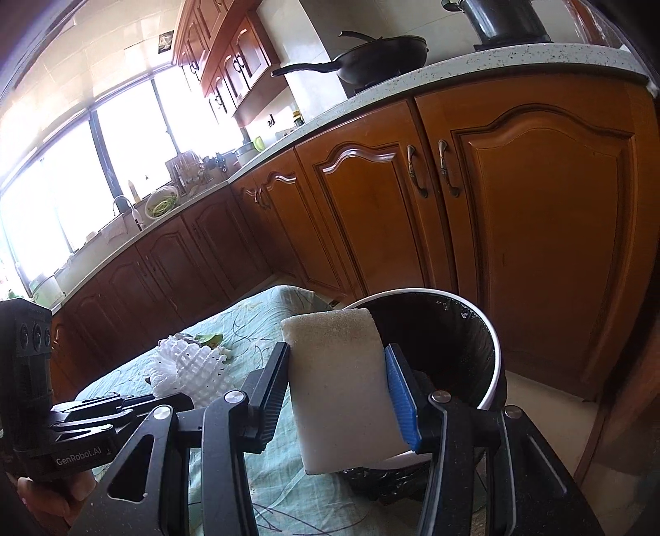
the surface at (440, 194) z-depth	17.9 inches
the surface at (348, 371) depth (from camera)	4.5 inches
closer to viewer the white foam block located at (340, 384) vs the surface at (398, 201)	the white foam block located at (340, 384)
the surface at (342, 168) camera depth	24.3 inches
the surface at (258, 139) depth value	49.1 inches
